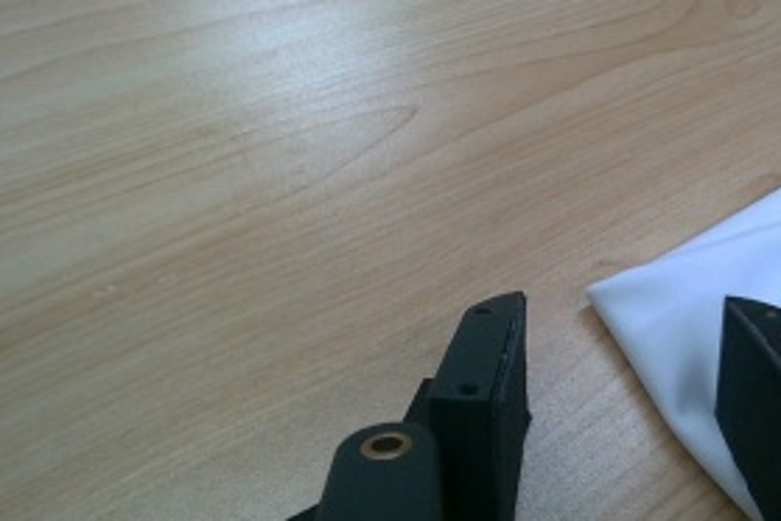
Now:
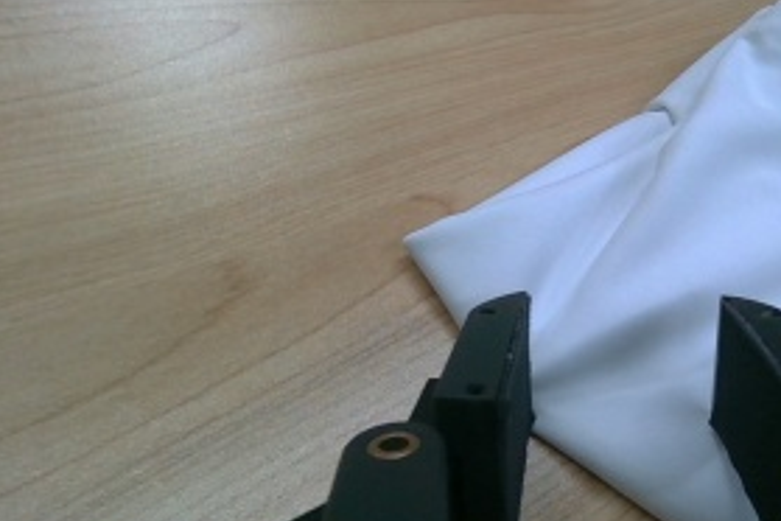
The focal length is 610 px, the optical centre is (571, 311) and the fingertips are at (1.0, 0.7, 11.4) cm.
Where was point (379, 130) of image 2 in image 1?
[554, 196]
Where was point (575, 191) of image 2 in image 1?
[760, 243]
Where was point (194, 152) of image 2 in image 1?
[391, 240]
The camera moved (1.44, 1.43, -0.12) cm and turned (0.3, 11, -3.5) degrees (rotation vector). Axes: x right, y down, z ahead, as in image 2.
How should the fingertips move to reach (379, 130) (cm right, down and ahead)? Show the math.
In image 1: (554, 196)
Lens distortion: small
Corrected for the turn = (554, 196) rotated by (-0.3, -11, 3.5) degrees = (442, 192)
Disparity in x = 442 − 379 = 63 px
Pixels from centre = 442 − 571 = -129 px
Depth = (focal length × move right − pixels from centre × move ahead) / disparity = (610 × 1.44 − (-129) × (-0.12)) / 63 = (878.4 − 15.48) / 63 = 862.92 / 63 = 13.7 cm
Right of the camera = (x − centre x) × depth / focal length = (379 − 571) × 13.7 / 610 = -4.3 cm
Down from the camera = (y − centre y) × depth / focal length = (130 − 311) × 13.7 / 610 = -4.1 cm
Offset = (right, down, depth) − fingertips = (-4.3, -4.1, 13.7) − (1.0, 0.7, 11.4) = (-5.3, -4.8, 2.3) cm
If I closed now, would that point be between the fingertips? no
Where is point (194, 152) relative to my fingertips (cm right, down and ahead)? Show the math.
In image 1: (391, 240)
Lens distortion: small
Corrected for the turn = (391, 240) rotated by (-0.3, -11, 3.5) degrees = (260, 222)
Disparity in y = 222 − 152 = 70 px
Pixels from centre = 222 − 311 = -89 px
Depth = (focal length × move down − pixels from centre × move ahead) / disparity = (610 × 1.43 − (-89) × (-0.12)) / 70 = (872.3 − 10.68) / 70 = 861.62 / 70 = 12.3 cm
Right of the camera = (x − centre x) × depth / focal length = (194 − 571) × 12.3 / 610 = -7.6 cm
Down from the camera = (y − centre y) × depth / focal length = (152 − 311) × 12.3 / 610 = -3.2 cm
Offset = (right, down, depth) − fingertips = (-7.6, -3.2, 12.3) − (1.0, 0.7, 11.4) = (-8.6, -3.9, 0.9) cm
If I closed now, would that point be between the fingertips? no
